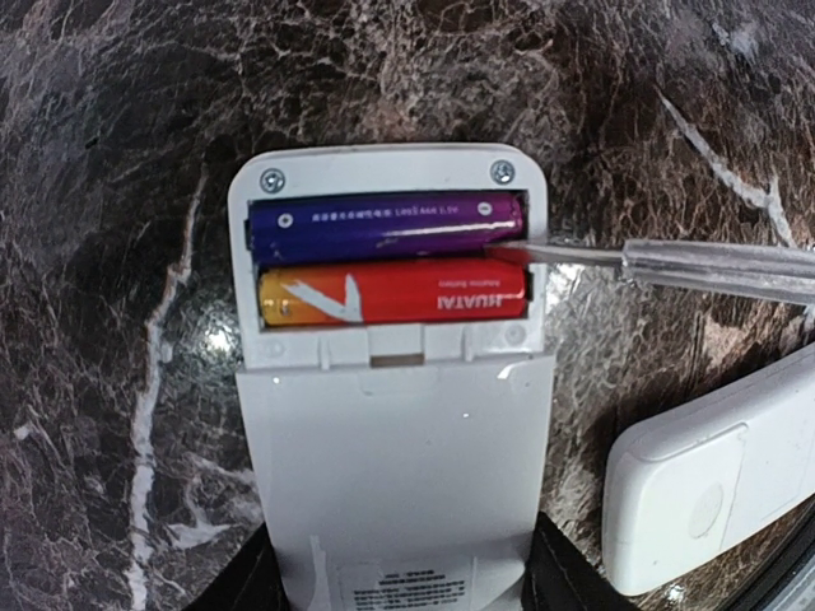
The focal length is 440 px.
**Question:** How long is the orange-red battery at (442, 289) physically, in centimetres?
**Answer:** It's 4.3 centimetres long.

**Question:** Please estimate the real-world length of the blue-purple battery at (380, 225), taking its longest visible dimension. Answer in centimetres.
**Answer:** I make the blue-purple battery at (380, 225) about 4.3 centimetres.

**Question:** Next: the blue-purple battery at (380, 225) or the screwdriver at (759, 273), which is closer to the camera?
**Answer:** The screwdriver, I think.

